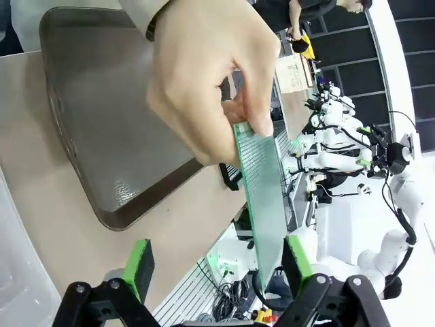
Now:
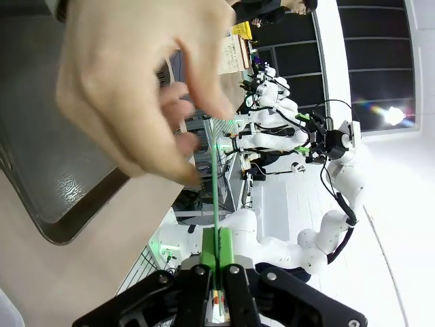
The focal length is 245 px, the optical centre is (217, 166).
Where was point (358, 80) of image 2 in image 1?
[421, 97]
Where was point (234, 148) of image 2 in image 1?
[299, 167]
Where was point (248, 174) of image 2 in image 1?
[313, 195]
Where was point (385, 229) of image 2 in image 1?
out of view
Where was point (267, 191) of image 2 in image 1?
[332, 213]
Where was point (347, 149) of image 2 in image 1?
[408, 163]
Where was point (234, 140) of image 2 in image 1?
[299, 160]
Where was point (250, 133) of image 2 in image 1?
[316, 153]
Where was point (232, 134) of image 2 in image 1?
[297, 154]
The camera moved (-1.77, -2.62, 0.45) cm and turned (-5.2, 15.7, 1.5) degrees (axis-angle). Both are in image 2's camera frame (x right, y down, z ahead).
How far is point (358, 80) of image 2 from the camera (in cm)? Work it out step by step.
Match in image 1: (421, 97)
Lens distortion: too large to triangulate
Estimated depth ≈ 394.6 cm
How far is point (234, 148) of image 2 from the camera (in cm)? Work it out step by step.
Match in image 1: (299, 167)
Lens distortion: small
Without the rotation = (299, 167) rotated by (5.2, -15.7, -1.5) degrees = (229, 144)
Parallax in x = 229 − 234 = -5 px, too small to triangulate
Estimated depth ≈ 198.5 cm
